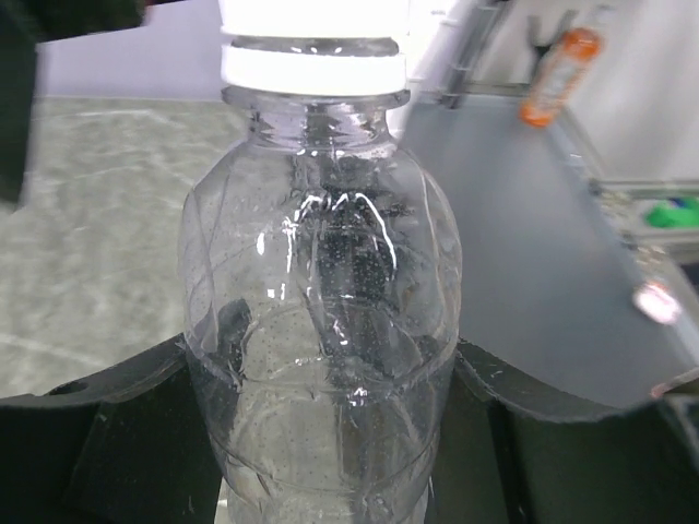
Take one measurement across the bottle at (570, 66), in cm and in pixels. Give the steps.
Actual size ≈ 6.3 cm
Edges: (552, 54), (582, 74)
Apparent size = √((582 − 552)² + (74 − 54)²) = 36 px
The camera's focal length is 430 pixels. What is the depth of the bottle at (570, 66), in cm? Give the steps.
Depth = focal length × actual size / apparent size = 430 × 6.3 / 36 = 75.2 cm
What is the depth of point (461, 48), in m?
0.748
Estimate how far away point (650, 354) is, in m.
0.593
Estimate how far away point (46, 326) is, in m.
0.464
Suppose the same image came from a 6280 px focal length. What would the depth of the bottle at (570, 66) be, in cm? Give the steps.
Depth = focal length × actual size / apparent size = 6280 × 6.3 / 36 = 1099.0 cm
